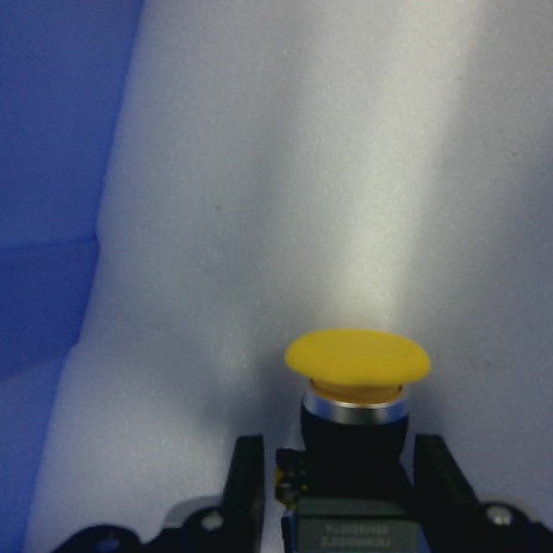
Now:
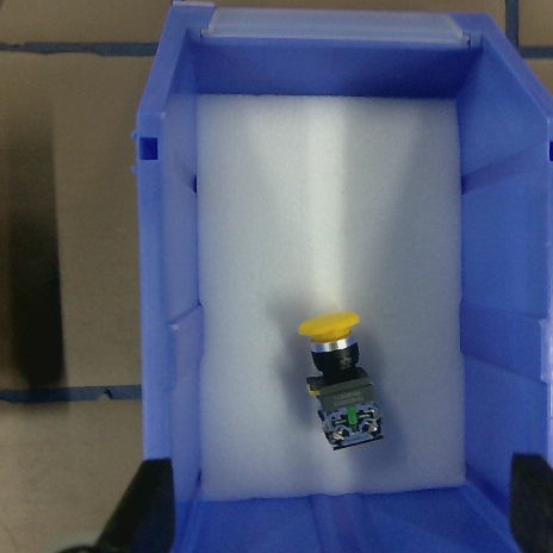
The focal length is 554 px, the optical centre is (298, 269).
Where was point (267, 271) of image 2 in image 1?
[254, 204]
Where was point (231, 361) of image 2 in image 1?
[132, 372]
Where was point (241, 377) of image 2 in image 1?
[144, 408]
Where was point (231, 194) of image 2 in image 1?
[219, 17]
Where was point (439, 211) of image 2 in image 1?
out of view
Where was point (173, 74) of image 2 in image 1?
out of view
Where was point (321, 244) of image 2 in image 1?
[382, 178]
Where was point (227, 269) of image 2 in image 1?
[169, 178]
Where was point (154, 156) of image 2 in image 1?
out of view
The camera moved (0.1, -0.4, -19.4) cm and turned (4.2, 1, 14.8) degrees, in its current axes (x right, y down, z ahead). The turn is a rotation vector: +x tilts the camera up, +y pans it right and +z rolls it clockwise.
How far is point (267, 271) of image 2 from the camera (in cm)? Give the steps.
Match in image 1: (254, 204)
Lens distortion: small
Without the rotation = (254, 204) rotated by (-4.2, -1, -14.8) degrees = (235, 259)
Shift in x = 235 − 267 = -32 px
Pixels from centre = 235 − 298 = -63 px
Depth = (focal length × move right − pixels from centre × move ahead) ÷ shift = (554 × 0.1 − (-63) × (-19.4)) ÷ (-32) = (55.4 − 1222.2) ÷ (-32) = -1166.8 ÷ (-32) = 36.5 cm
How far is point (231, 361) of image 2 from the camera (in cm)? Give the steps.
Match in image 1: (132, 372)
Lens distortion: small
Without the rotation = (132, 372) rotated by (-4.2, -1, -14.8) degrees = (156, 456)
Shift in y = 456 − 361 = 95 px
Pixels from centre = 456 − 269 = 187 px
Depth = (focal length × move down − pixels from centre × move ahead) ÷ shift = (554 × (-0.4) − 187 × (-19.4)) ÷ 95 = (-221.6 − (-3627.8)) ÷ 95 = 3406.2 ÷ 95 = 35.9 cm
